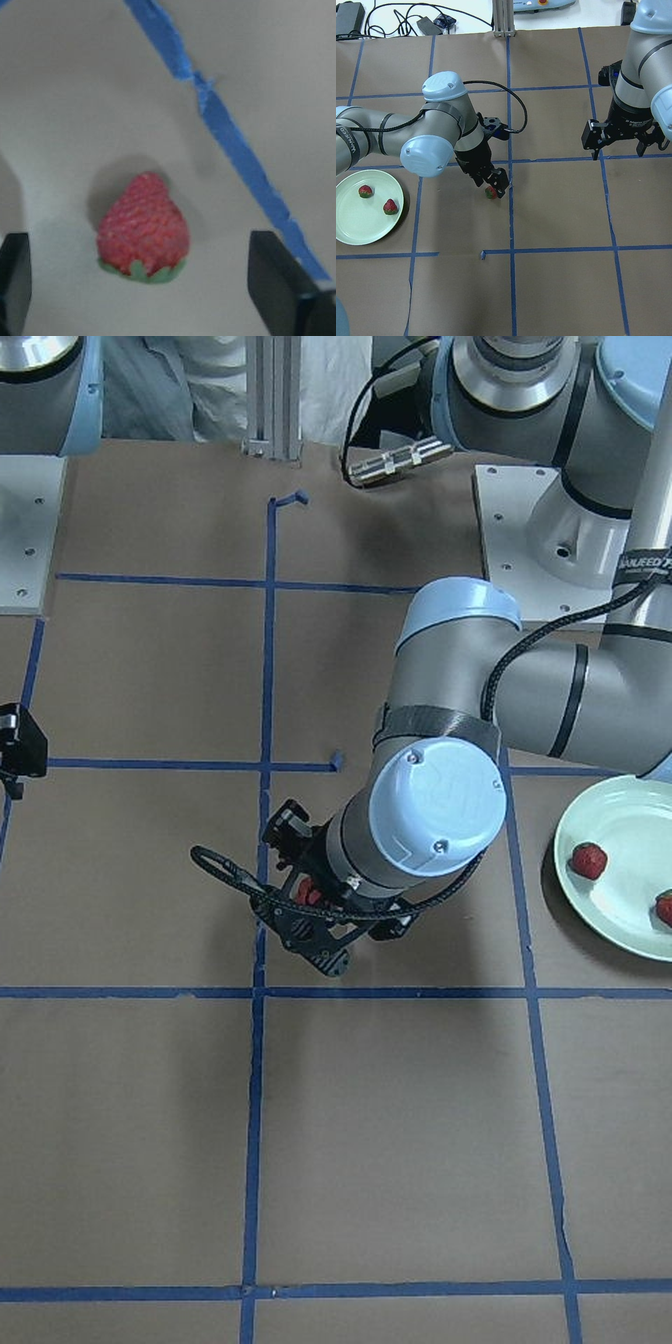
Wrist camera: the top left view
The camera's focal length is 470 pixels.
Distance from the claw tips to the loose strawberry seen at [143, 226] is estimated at 1.5 cm.
